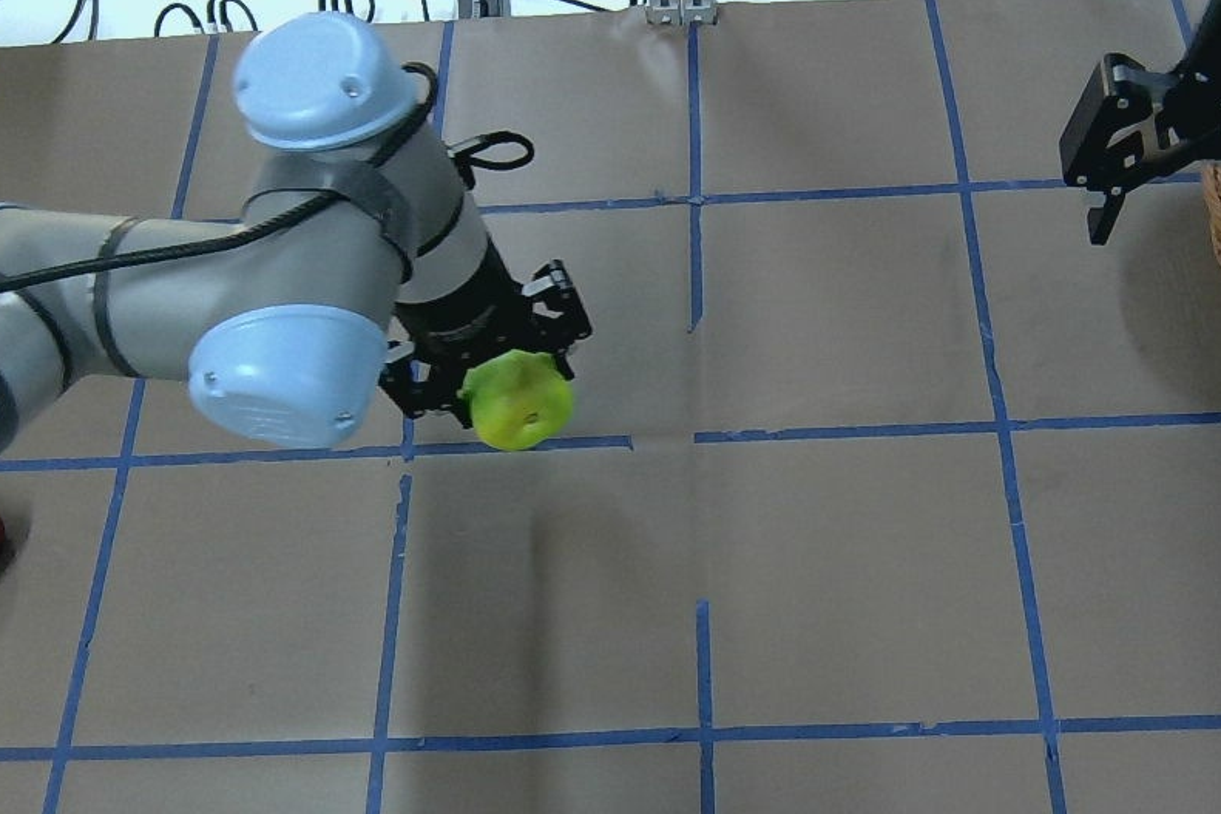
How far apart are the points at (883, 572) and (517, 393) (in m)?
0.311
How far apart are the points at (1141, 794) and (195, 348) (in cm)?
66.6
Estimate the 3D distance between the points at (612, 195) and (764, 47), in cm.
22.1
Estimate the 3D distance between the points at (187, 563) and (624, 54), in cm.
61.6
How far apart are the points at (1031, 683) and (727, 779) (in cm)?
23.4
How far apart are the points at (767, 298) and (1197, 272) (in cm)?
36.6
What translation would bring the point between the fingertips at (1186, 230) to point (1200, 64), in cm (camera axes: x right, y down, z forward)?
-4.5, -4.8, -10.7
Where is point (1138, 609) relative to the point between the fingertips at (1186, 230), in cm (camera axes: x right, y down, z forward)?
7.9, 23.2, 24.4
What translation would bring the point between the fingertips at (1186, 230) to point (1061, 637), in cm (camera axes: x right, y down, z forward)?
2.0, 25.2, 23.9
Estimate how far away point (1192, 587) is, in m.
0.808
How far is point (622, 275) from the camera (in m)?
0.952
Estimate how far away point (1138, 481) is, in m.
0.848
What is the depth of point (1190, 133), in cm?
49.0
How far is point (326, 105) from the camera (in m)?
0.478
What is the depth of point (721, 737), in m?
0.781
